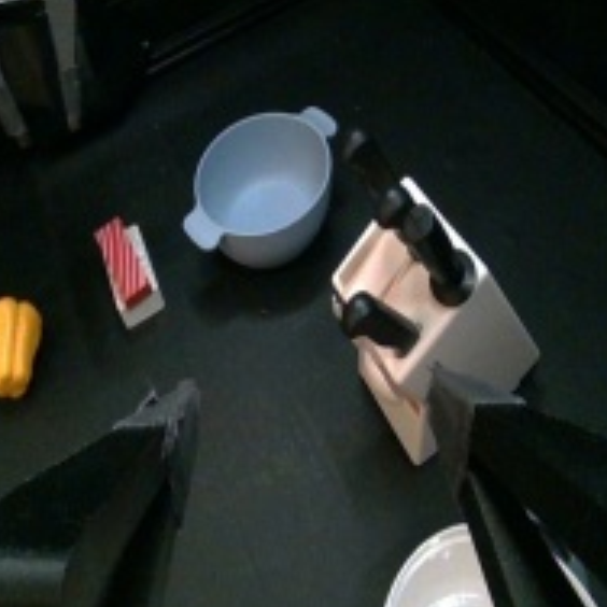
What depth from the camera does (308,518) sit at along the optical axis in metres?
0.332

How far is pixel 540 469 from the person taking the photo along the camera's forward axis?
3.68 inches

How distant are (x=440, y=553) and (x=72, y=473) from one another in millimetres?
231

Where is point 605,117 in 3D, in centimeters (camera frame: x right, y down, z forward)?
(25.6, -11.8, 44.1)

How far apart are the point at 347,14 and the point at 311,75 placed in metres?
0.106

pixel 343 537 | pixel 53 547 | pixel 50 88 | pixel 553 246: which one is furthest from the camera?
pixel 50 88

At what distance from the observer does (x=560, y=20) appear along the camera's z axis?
1.523 ft

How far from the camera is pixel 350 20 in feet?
2.075

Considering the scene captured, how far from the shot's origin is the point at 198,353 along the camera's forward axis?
0.414 m

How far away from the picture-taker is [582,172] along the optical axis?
1.487ft

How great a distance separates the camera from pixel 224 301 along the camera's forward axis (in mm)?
440

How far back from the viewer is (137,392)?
15.81 inches

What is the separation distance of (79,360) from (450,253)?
1.074ft

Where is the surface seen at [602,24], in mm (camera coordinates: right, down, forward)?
(241, -169, 422)

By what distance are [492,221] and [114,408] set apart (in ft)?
1.102

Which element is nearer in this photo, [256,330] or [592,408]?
[592,408]

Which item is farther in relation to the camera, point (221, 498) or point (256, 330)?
point (256, 330)

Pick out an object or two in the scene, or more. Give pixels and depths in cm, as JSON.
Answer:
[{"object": "yellow pepper", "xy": [8, 350], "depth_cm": 39.4}]
